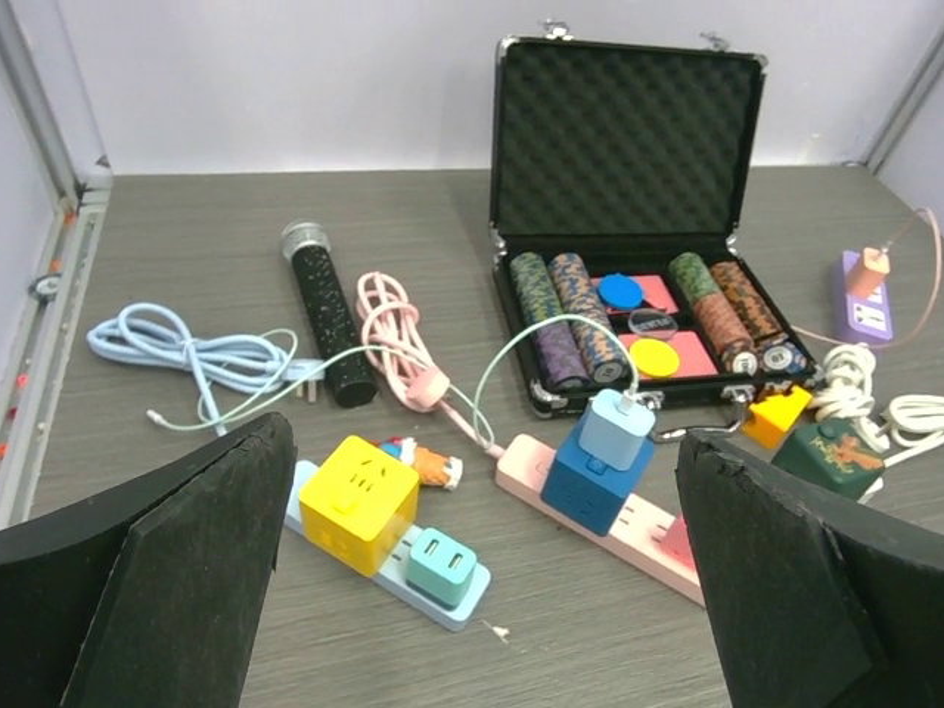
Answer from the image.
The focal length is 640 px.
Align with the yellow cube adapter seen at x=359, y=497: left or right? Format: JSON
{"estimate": "left"}
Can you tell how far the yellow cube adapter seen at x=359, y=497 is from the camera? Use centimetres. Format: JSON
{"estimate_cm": 41.1}
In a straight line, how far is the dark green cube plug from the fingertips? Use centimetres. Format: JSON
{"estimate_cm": 42.4}
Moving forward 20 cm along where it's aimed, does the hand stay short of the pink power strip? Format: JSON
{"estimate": false}
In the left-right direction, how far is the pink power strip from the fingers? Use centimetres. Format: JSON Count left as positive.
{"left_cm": -11.5}
